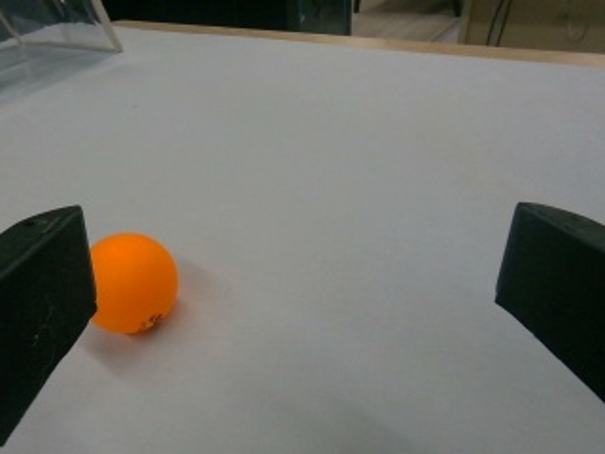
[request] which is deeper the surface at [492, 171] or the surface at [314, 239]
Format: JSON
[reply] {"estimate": "surface at [492, 171]"}
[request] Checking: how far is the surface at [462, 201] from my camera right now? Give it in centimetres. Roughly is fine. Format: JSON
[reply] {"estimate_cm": 22}
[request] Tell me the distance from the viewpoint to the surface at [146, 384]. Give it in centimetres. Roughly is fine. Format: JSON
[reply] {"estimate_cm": 15}
